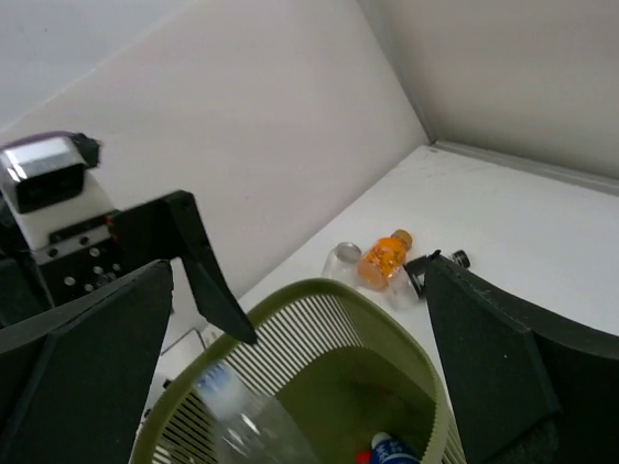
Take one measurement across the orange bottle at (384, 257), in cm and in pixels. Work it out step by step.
True size ≈ 12.3 cm
Opposite edges: (366, 283), (404, 230)
Size in the image = sqrt((404 - 366)^2 + (283 - 230)^2) = 65 px
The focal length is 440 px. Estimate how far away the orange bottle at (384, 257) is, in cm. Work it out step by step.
Distance = focal length * true size / size in the image = 440 * 12.3 / 65 = 83.3 cm
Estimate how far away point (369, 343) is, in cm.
44.6
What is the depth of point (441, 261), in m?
0.133
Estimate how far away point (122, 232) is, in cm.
30.4
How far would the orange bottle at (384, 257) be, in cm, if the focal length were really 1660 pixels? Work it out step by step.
Distance = focal length * true size / size in the image = 1660 * 12.3 / 65 = 314.1 cm
